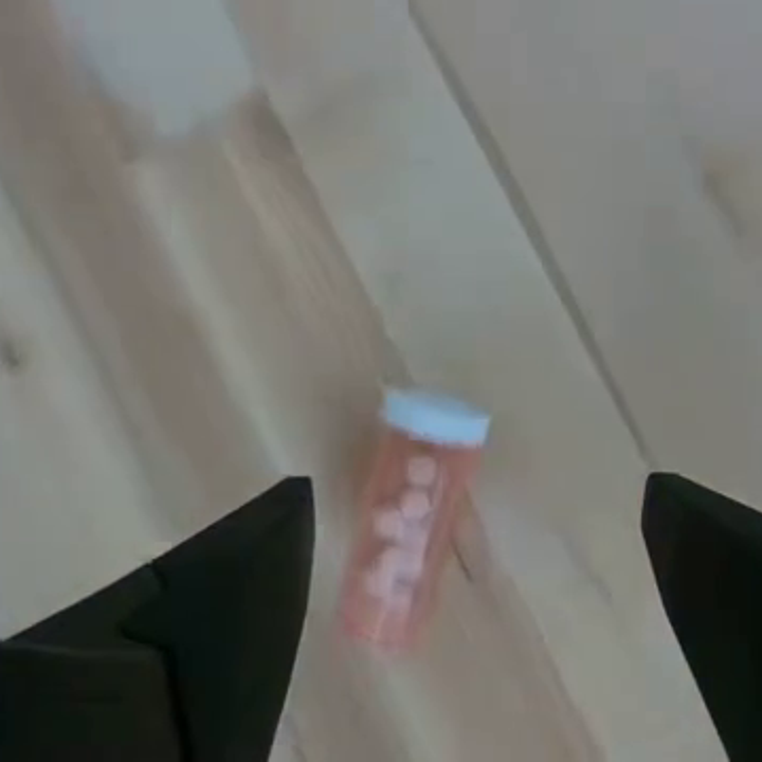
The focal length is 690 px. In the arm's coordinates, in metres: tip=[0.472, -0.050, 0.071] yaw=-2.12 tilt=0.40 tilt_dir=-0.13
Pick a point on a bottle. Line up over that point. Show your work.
Bottle: at (407, 519)
Spot straight below the gripper: (500, 464)
Gap right in the image ≈ -0.025 m
Gap up in the image ≈ -0.015 m
Image right, in the arm's axes = (cos(yaw), sin(yaw)) = (cos(-2.12), sin(-2.12)) = (-0.522, -0.853)
Image up, in the arm's axes = (-sin(yaw), cos(yaw)) = (0.853, -0.522)
Move = gap right × image right + gap up × image up = -0.025 × (-0.522, -0.853) + (-0.015) × (0.853, -0.522) = (0.000, 0.029) m
Goal = tip + move = (0.472, -0.050) + (0.000, 0.029) = (0.472, -0.021) m
Length of the move = √(0.000² + 0.029²) = 0.029 m
Lined up to begin with (within 0.02 m)? 0.029 ≥ 0.02, so no
